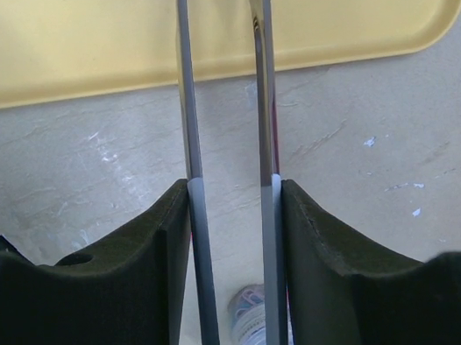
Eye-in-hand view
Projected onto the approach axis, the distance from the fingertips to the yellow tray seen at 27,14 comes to 0.10 m.
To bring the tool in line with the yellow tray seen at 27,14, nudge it left.
